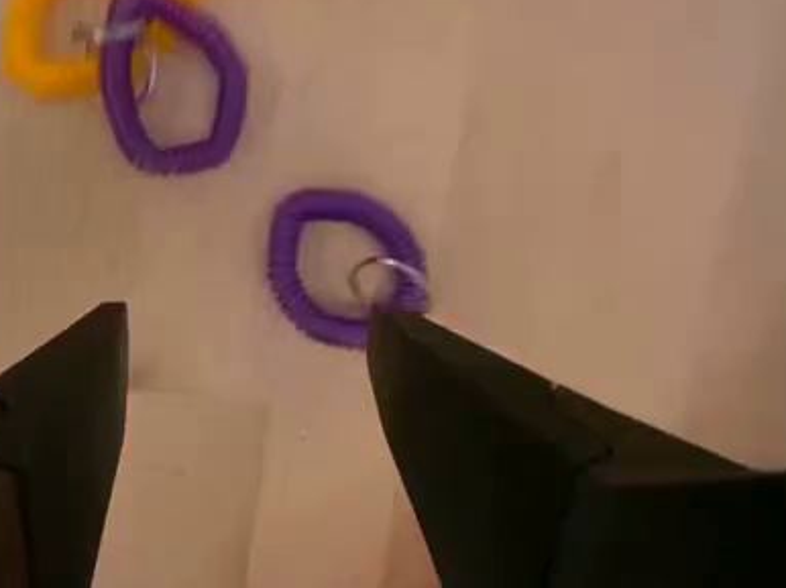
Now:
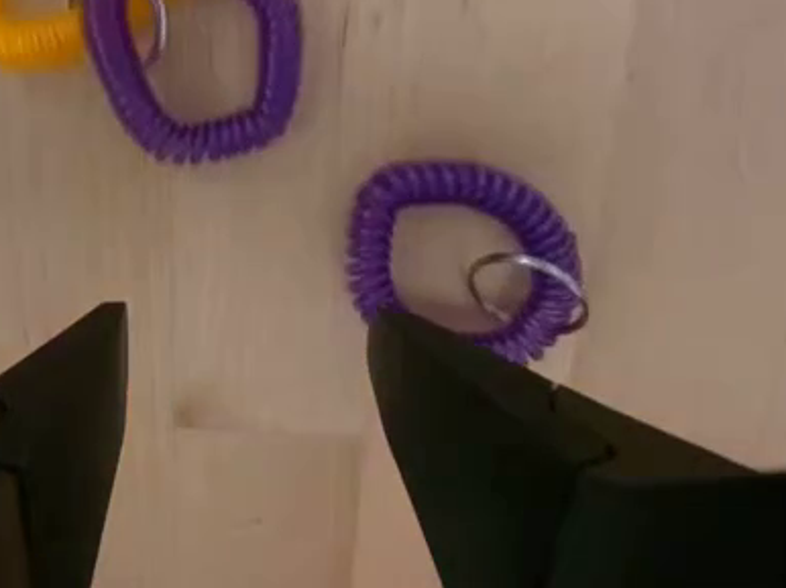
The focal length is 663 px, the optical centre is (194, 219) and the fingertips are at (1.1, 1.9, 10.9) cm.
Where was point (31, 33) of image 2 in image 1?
[59, 70]
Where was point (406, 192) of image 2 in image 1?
[310, 210]
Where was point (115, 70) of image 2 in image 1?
[117, 103]
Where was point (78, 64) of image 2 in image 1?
[89, 96]
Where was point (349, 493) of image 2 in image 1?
[257, 452]
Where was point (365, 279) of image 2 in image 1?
[280, 276]
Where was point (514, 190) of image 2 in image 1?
[383, 213]
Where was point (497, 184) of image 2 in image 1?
[373, 208]
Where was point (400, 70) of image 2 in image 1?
[309, 123]
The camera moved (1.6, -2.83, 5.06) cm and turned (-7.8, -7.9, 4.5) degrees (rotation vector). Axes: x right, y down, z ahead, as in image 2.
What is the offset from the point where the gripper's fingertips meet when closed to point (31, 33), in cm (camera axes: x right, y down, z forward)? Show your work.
Same point in image 1: (59, 70)
Lens distortion: small
Corrected for the turn = (59, 70) rotated by (7.8, 7.9, -4.5) degrees = (134, -17)
Disparity in x = 134 − 31 = 103 px
Pixels from centre = 134 − 194 = -60 px
Depth = (focal length × move right − pixels from centre × move ahead) / disparity = (663 × 1.6 − (-60) × 5.06) / 103 = (1060.8 − (-303.6)) / 103 = 1364.4 / 103 = 13.2 cm
Right of the camera = (x − centre x) × depth / focal length = (31 − 194) × 13.2 / 663 = -3.2 cm
Down from the camera = (y − centre y) × depth / focal length = (33 − 219) × 13.2 / 663 = -3.7 cm
From the fingertips = (right, down, depth) − fingertips = (-3.2, -3.7, 13.2) − (1.1, 1.9, 10.9) = (-4.3, -5.6, 2.3) cm
If I closed now, would that point be between the fingertips? no
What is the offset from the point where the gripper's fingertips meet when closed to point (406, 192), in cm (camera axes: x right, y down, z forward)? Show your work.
Same point in image 1: (310, 210)
Lens distortion: small
Corrected for the turn = (310, 210) rotated by (7.8, 7.9, -4.5) degrees = (405, 104)
Disparity in y = 104 − 192 = -88 px
Pixels from centre = 104 − 219 = -115 px
Depth = (focal length × move down − pixels from centre × move ahead) / disparity = (663 × (-2.83) − (-115) × 5.06) / (-88) = (-1876.29 − (-581.9)) / (-88) = -1294.39 / (-88) = 14.7 cm
Right of the camera = (x − centre x) × depth / focal length = (406 − 194) × 14.7 / 663 = 4.7 cm
Down from the camera = (y − centre y) × depth / focal length = (192 − 219) × 14.7 / 663 = -0.6 cm
From the fingertips = (right, down, depth) − fingertips = (4.7, -0.6, 14.7) − (1.1, 1.9, 10.9) = (3.6, -2.5, 3.8) cm
If I closed now, would that point be between the fingertips? no
